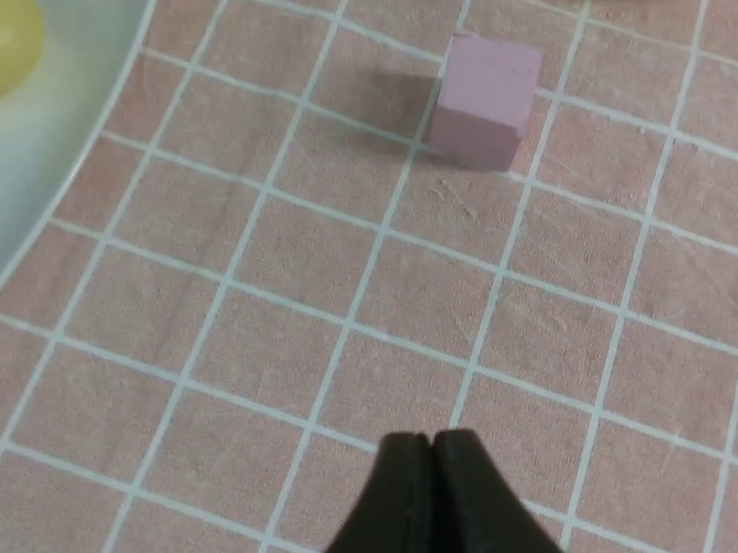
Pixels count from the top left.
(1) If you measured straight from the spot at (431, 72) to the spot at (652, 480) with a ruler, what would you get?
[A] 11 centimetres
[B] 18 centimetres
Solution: B
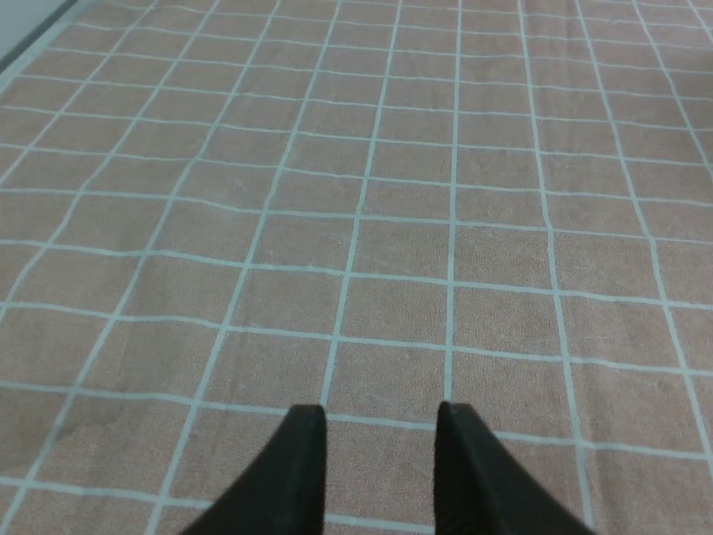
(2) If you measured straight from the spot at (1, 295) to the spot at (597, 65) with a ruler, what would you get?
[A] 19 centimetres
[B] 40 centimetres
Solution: B
